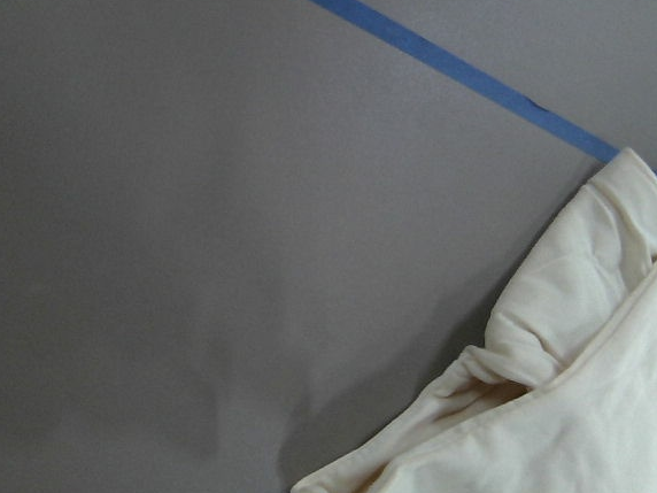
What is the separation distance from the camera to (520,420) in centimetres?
20.6

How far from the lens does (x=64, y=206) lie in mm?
167

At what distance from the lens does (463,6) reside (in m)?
0.227

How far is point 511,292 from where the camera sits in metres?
0.220

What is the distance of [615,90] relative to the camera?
258 millimetres

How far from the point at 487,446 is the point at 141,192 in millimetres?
154

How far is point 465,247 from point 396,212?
0.117 ft

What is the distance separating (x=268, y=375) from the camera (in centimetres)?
18.9

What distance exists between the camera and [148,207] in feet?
0.578

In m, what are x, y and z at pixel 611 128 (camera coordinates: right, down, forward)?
(0.136, -0.057, 0.257)

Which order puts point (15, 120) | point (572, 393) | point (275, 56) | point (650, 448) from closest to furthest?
point (15, 120), point (275, 56), point (572, 393), point (650, 448)

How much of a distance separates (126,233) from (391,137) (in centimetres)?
10.6

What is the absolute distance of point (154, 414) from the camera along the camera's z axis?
0.174 m

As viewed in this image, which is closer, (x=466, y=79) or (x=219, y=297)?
(x=219, y=297)

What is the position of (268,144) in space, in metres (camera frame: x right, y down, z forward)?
(-0.022, -0.037, 0.193)

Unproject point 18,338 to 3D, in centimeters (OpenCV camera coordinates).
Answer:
(-9.4, 2.8, 16.0)

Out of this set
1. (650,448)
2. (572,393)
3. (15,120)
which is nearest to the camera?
(15,120)

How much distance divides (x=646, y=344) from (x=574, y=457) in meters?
0.063

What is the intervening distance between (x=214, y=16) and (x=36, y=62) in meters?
0.060

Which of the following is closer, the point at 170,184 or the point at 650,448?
the point at 170,184

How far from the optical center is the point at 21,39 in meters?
0.163

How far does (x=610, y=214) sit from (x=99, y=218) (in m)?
0.209

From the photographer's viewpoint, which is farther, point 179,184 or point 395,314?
point 395,314
